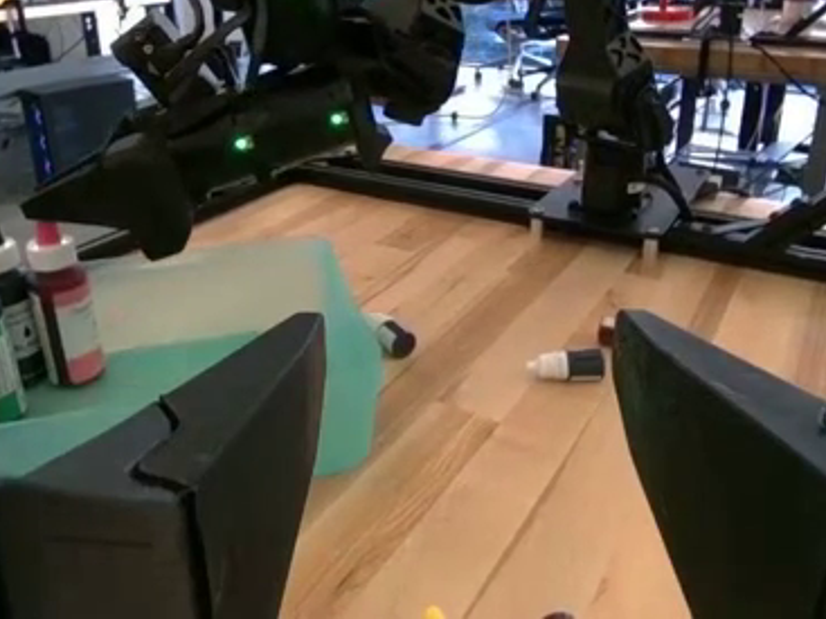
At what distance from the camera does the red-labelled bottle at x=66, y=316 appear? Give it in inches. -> I'd estimate 17.6 inches.
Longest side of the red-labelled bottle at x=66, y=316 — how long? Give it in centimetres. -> 10.4 centimetres or so.
